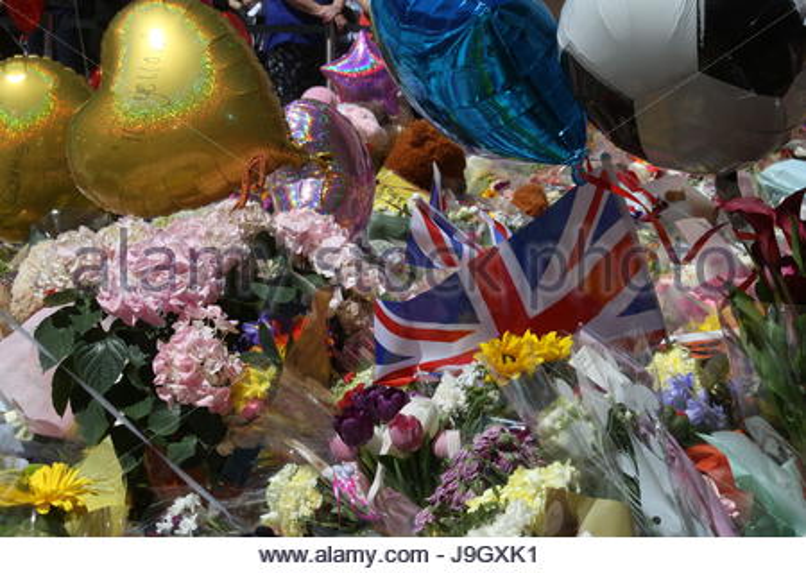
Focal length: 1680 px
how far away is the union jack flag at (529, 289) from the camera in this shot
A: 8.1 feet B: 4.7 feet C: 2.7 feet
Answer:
A
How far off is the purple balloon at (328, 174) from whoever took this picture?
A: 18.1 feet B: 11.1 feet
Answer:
B
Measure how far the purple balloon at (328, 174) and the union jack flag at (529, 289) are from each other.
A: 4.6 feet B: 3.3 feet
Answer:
B
